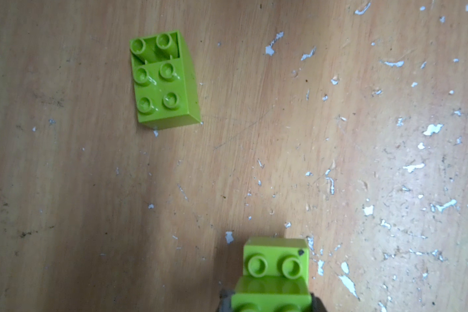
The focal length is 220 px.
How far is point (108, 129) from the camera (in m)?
0.150
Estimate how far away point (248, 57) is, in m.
0.144
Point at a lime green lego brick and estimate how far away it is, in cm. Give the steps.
Pixel: (273, 256)
Opposite edges: (243, 259), (308, 262)
Size in pixels = √((308 − 243)² + (262 − 259)²) = 65 px
True size ≈ 3.0 cm
Distance from the camera = focal length × true size ÷ size in pixels = 220 × 3.0 ÷ 65 = 10.2 cm
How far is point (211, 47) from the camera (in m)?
0.146
